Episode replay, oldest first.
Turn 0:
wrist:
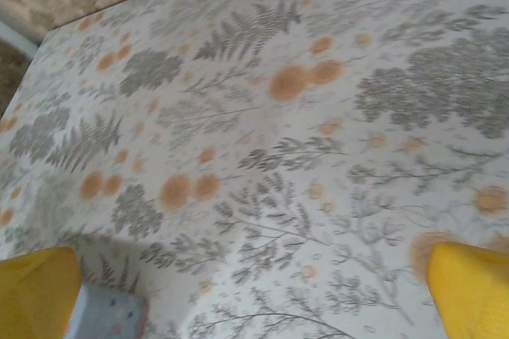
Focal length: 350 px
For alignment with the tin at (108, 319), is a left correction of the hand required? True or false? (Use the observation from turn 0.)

True.

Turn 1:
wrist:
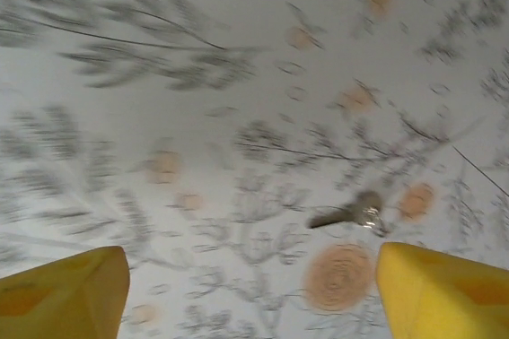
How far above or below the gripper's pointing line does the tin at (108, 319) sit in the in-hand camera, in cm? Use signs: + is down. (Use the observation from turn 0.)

+19.6

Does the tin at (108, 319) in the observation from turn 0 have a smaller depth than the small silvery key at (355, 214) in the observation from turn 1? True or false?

False.

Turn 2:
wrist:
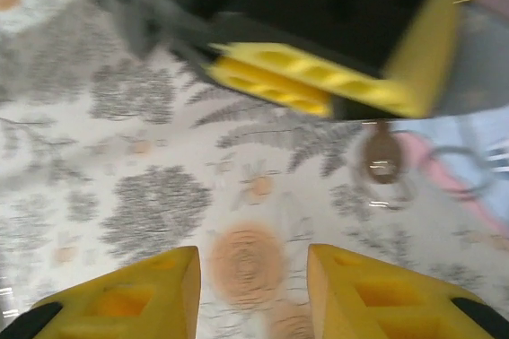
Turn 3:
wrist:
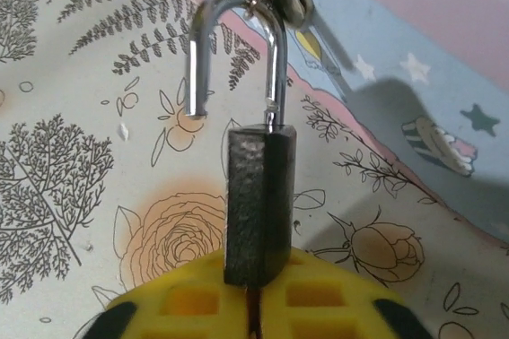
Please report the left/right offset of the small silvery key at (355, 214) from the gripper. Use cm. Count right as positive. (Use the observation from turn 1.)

+5.1

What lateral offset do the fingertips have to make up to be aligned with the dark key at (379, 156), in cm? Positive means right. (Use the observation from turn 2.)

+7.2

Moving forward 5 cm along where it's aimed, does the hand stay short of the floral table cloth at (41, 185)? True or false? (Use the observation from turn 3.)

False.

